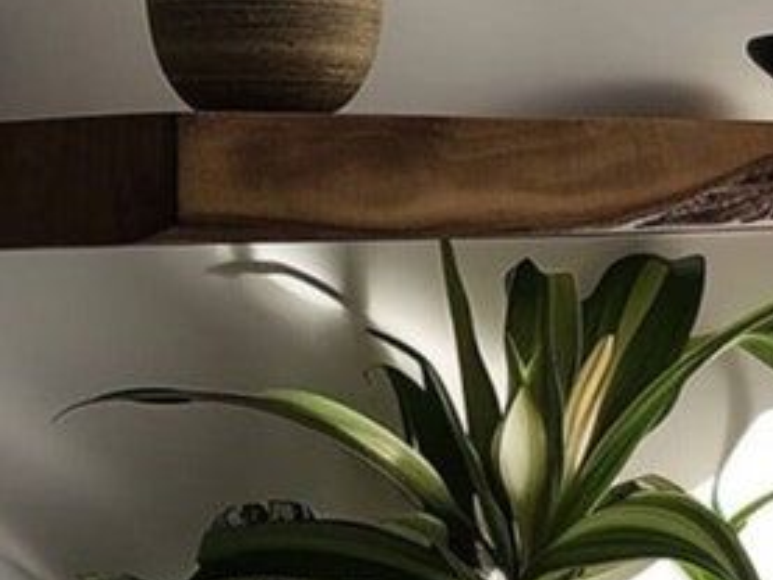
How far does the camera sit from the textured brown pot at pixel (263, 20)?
205.4 cm
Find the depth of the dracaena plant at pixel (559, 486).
229.5 cm
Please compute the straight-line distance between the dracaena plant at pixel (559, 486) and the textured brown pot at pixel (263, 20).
38.1 cm
